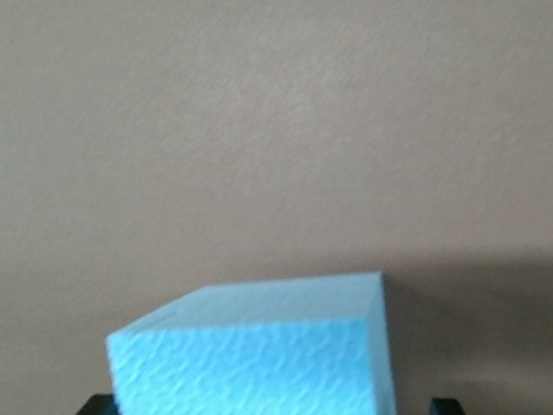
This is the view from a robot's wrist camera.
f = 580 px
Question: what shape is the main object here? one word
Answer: Block

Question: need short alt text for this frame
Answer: Light blue textured block against a plain surface

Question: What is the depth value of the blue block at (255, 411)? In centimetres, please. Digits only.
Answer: 13.0

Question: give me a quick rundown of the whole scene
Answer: A light blue block with a bumpy textured front face sits at the bottom of the frame, with small dark gripper tips just visible on either side. Behind it is a plain grey-beige surface that fills most of the view. There's a soft shadow to the right of the block.

